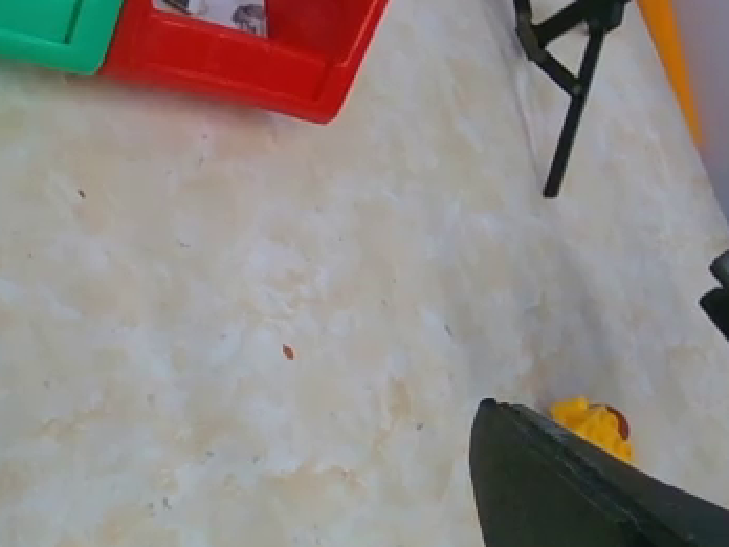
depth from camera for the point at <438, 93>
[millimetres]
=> 535 mm.
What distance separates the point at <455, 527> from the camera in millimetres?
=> 422 mm.
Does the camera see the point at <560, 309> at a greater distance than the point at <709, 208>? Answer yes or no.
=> No.
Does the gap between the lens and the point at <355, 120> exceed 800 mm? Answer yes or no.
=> No.
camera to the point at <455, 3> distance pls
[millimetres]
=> 585 mm.
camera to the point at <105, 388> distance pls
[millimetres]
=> 317 mm.
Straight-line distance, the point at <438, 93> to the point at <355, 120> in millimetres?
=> 82 mm.
